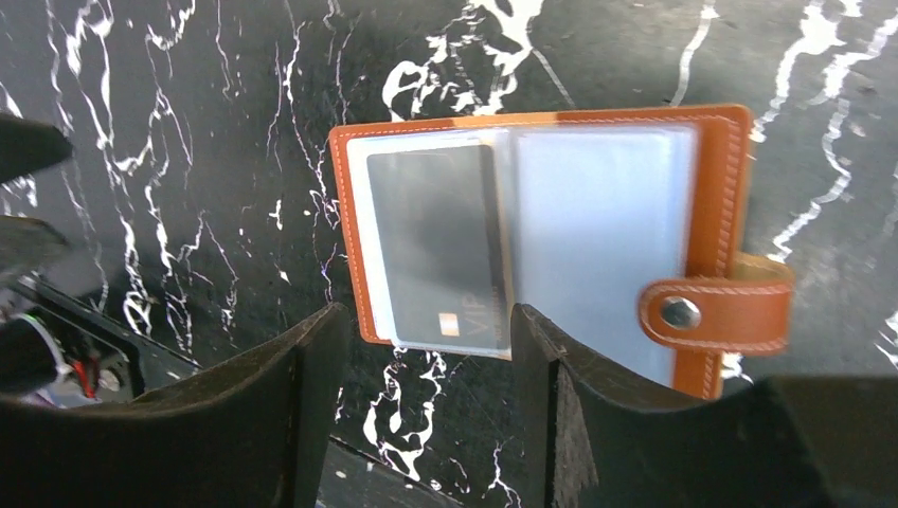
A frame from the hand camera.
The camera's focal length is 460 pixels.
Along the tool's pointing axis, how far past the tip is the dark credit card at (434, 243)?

Roughly 4.4 centimeters

